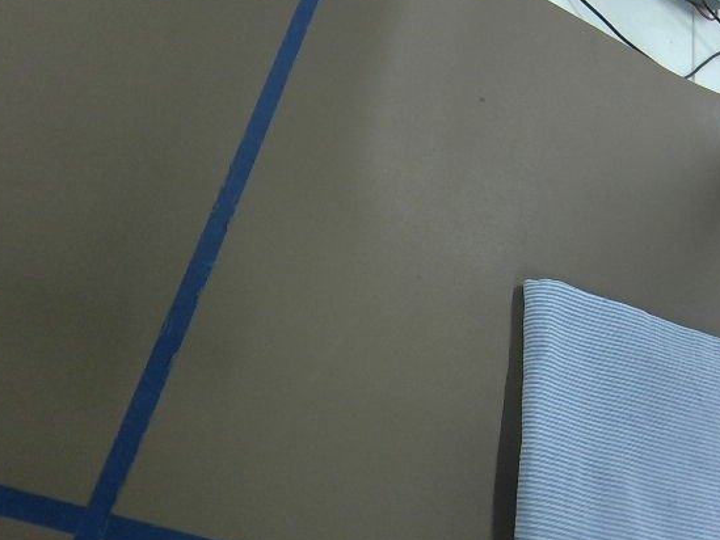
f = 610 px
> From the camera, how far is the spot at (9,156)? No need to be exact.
27 cm
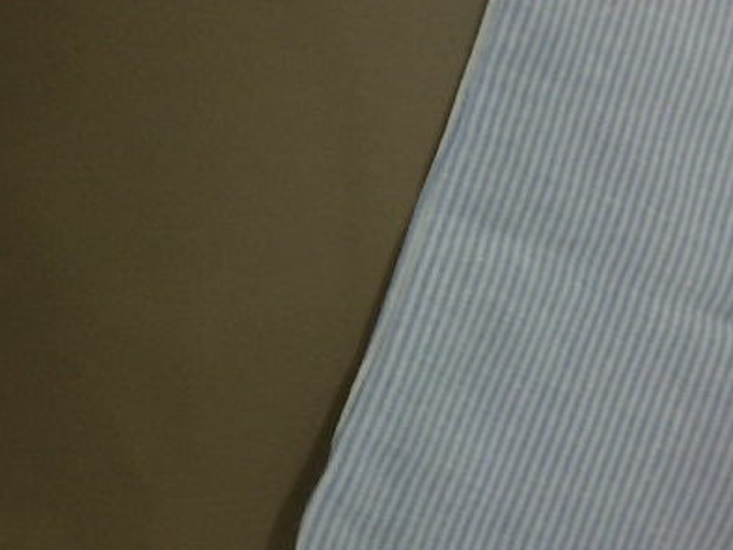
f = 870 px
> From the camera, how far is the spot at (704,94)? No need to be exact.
19 cm
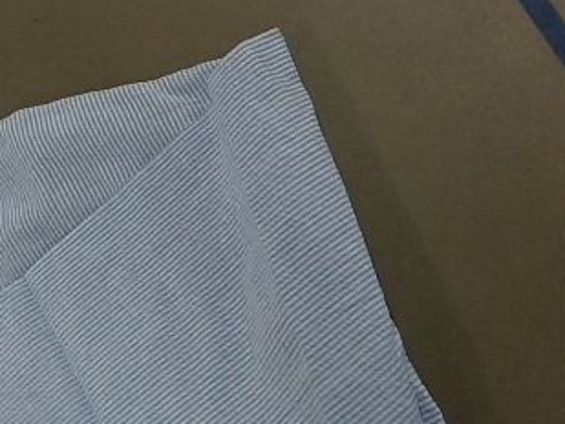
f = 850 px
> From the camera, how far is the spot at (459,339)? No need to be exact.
36 cm
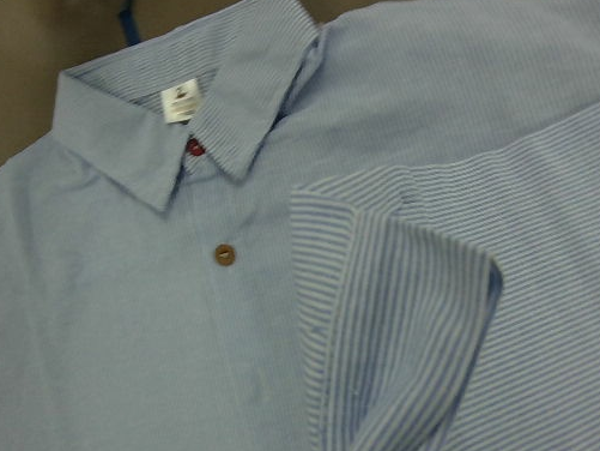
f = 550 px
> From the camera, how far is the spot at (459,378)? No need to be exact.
16 cm
